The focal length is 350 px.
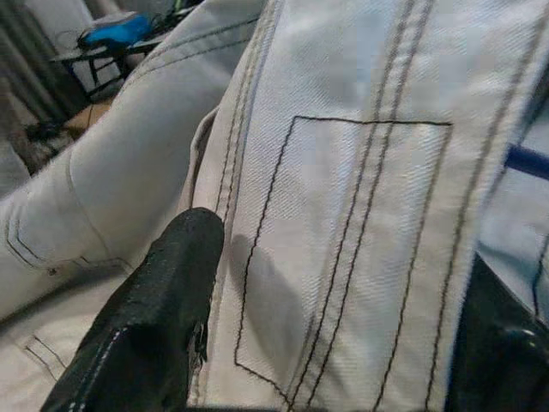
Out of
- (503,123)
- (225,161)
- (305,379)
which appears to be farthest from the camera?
(225,161)

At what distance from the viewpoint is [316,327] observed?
85 mm

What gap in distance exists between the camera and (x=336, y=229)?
3.33 inches

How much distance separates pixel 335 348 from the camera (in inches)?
3.09

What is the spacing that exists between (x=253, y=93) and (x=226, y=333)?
0.078 m

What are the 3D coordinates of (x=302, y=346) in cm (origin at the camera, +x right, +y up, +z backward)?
(0.6, -3.5, -8.8)

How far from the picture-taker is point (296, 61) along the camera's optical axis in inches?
4.19

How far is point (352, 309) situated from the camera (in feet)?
0.250

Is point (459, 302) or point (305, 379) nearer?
point (459, 302)

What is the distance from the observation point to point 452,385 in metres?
0.061

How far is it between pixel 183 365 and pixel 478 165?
0.068 meters

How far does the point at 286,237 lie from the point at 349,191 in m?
0.025

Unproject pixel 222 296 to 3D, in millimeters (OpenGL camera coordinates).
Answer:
(-17, -28, -109)

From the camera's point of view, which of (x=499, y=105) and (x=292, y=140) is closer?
(x=499, y=105)

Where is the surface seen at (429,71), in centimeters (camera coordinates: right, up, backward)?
(3.2, 2.9, -7.3)

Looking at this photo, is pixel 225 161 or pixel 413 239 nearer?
pixel 413 239

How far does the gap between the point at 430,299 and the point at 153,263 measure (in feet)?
0.179

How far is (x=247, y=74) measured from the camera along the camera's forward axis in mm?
120

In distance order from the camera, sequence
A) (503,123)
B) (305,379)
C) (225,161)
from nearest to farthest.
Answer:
1. (503,123)
2. (305,379)
3. (225,161)

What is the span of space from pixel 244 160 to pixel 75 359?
0.072 m

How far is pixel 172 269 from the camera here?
0.226ft

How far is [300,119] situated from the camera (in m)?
0.103
